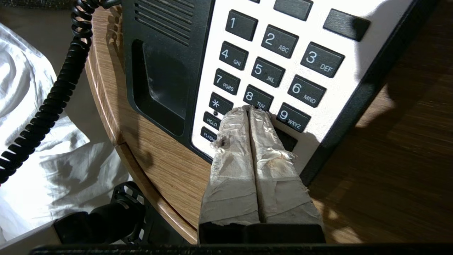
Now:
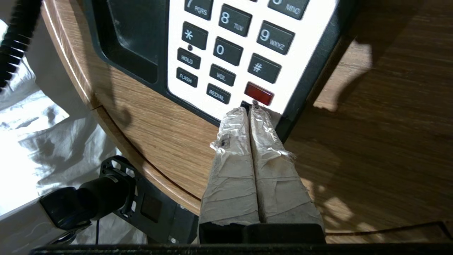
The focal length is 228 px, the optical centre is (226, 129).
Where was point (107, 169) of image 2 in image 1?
[119, 194]
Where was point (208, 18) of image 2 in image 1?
[235, 94]
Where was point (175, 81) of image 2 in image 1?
[199, 137]
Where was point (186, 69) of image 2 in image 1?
[210, 129]
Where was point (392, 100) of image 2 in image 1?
[401, 171]
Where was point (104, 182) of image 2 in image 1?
[116, 208]
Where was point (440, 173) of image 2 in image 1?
out of view
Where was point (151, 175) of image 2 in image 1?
[165, 212]
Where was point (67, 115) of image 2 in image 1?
[88, 140]
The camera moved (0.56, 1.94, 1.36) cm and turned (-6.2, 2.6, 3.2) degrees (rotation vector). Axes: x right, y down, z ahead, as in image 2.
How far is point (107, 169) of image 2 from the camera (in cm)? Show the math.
Same point in image 1: (119, 194)
Lens distortion: small
With the camera's turn undone = (119, 194) rotated by (6.2, -2.6, -3.2) degrees = (112, 175)
Shift in y = 175 - 169 = 6 px, too small to triangulate
Depth by eye ≈ 53.4 cm
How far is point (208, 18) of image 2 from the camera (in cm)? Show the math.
Same point in image 1: (235, 94)
Lens distortion: small
With the camera's turn undone = (235, 94) rotated by (6.2, -2.6, -3.2) degrees = (222, 68)
Shift in y = 68 - 18 = 50 px
Pixels from centre = 68 - 129 = -61 px
Depth = (focal length · move down - pixels from centre · move ahead) / shift = (228 · 1.94 - (-61) · 1.36) / 50 = (442.32 - (-82.96)) / 50 = 525.28 / 50 = 10.5 cm
